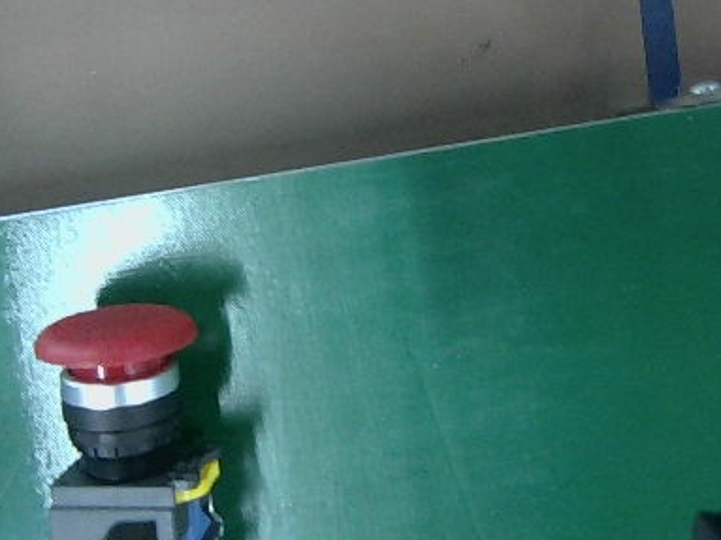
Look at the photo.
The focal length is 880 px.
(1) What depth does the camera see the surface at 452,508 at? Use a full sentence.
Solution: The range from the camera to the surface at 452,508 is 235 mm.
(2) What depth does the camera see the surface at 714,456 at? Use a full sentence.
Solution: The range from the camera to the surface at 714,456 is 226 mm.
(3) What depth does the camera see the surface at 356,76 at? Use a full sentence.
Solution: The range from the camera to the surface at 356,76 is 290 mm.
(4) What depth does the camera see the surface at 435,435 at? Use a full sentence.
Solution: The range from the camera to the surface at 435,435 is 234 mm.
(5) What depth does the camera see the surface at 646,243 at? Use a full sentence.
Solution: The range from the camera to the surface at 646,243 is 220 mm.
